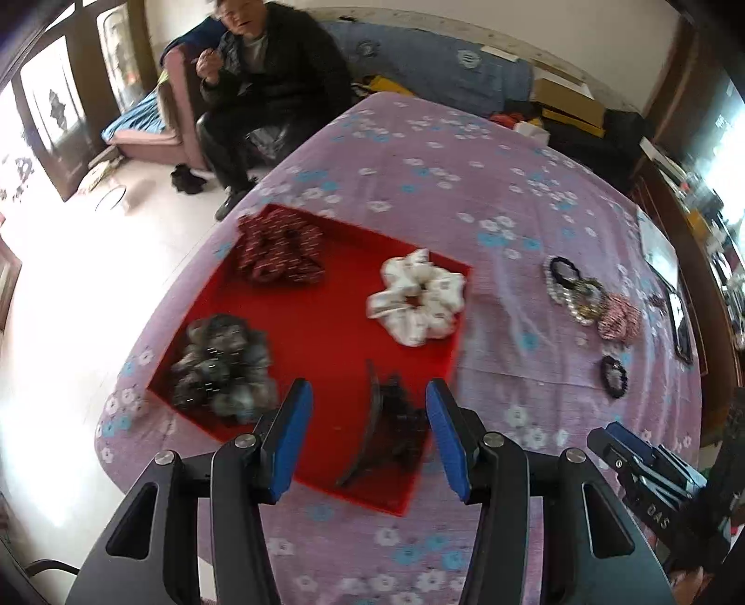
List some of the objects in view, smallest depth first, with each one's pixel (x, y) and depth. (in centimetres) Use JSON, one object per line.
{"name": "white scrunchie", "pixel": [439, 290], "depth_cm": 25.9}
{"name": "dark red scrunchie", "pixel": [274, 245], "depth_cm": 26.1}
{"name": "red tray", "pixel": [321, 333], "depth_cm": 26.2}
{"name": "black hair tie", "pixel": [568, 282], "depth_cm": 31.0}

